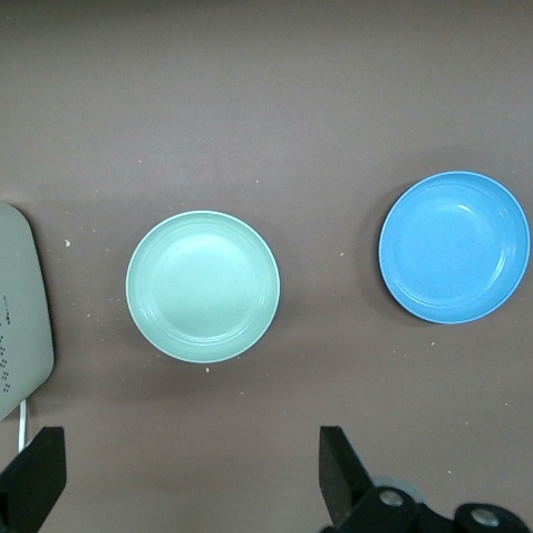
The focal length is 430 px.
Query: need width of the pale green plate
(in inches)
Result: 7.8 inches
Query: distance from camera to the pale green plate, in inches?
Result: 22.7 inches
